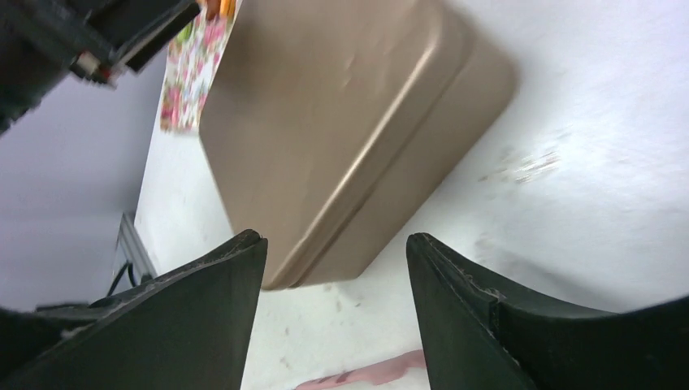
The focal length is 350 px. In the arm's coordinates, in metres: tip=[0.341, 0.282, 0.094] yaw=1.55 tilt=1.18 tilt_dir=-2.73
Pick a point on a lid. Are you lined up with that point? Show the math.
Lid: at (338, 69)
Where the gripper would land if it went straight down: (437, 237)
Gap right in the image ≈ -0.013 m
Gap up in the image ≈ 0.085 m
Image right, in the arm's axes = (cos(yaw), sin(yaw)) = (cos(1.55), sin(1.55)) = (0.021, 1.000)
Image up, in the arm's axes = (-sin(yaw), cos(yaw)) = (-1.000, 0.021)
Move = gap right * image right + gap up * image up = -0.013 * (0.021, 1.000) + 0.085 * (-1.000, 0.021) = (-0.085, -0.011) m
New position = tip + move = (0.341, 0.282) + (-0.085, -0.011) = (0.256, 0.271) m
Length of the move = sqrt((-0.085)^2 + (-0.011)^2) = 0.086 m
Lined up (within 0.02 m)? 0.086 >= 0.02, so no
